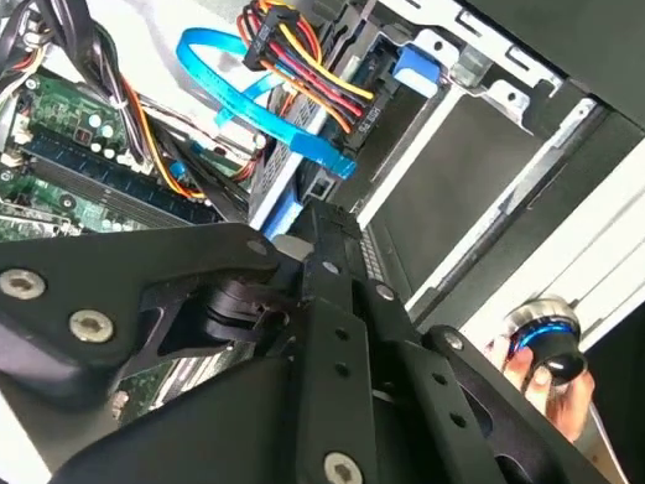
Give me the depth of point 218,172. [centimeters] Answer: 29.2 centimeters
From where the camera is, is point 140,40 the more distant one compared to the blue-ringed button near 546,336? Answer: no
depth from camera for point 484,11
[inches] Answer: 6.3 inches
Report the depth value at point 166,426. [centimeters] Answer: 6.3 centimeters
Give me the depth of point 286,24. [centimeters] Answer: 17.7 centimeters
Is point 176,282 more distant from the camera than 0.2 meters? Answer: no
